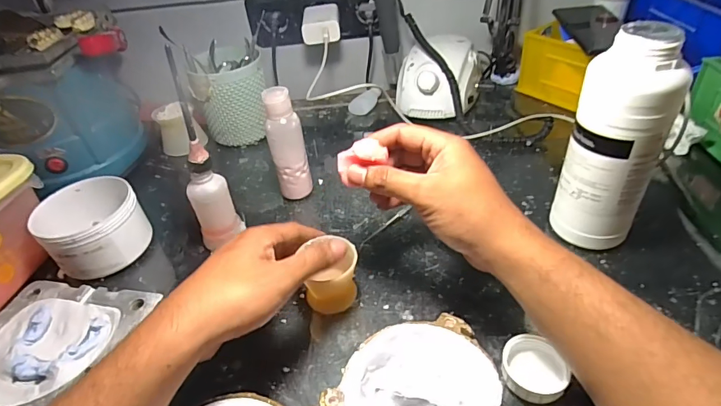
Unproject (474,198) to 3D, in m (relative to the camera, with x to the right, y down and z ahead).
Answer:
(0.078, -0.003, 0.295)

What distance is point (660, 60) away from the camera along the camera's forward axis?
0.298 metres

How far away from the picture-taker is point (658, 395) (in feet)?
0.740

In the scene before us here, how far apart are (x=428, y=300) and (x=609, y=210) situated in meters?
0.172

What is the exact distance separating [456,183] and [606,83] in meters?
0.139

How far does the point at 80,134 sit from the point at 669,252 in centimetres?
62.9

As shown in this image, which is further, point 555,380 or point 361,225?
point 361,225

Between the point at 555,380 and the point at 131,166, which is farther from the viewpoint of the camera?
the point at 131,166

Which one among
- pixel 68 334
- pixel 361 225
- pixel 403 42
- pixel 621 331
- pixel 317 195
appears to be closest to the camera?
pixel 621 331

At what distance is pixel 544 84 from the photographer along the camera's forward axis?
0.620 metres

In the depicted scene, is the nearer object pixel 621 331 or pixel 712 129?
pixel 621 331

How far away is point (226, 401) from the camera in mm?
289

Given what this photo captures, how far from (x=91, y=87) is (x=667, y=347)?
1.922 ft

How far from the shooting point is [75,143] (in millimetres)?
504

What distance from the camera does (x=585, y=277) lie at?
0.853ft

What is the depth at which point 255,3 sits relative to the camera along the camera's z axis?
0.635m

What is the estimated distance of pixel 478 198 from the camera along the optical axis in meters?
0.296

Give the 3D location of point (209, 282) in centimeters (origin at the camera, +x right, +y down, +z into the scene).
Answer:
(-9.7, 5.1, 27.8)

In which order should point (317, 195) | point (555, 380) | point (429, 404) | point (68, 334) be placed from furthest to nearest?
point (317, 195) > point (68, 334) > point (555, 380) > point (429, 404)

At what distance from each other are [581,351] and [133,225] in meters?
0.402

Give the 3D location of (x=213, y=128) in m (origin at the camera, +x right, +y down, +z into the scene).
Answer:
(-0.201, -0.101, 0.589)

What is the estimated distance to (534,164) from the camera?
0.521m

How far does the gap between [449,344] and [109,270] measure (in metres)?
0.329
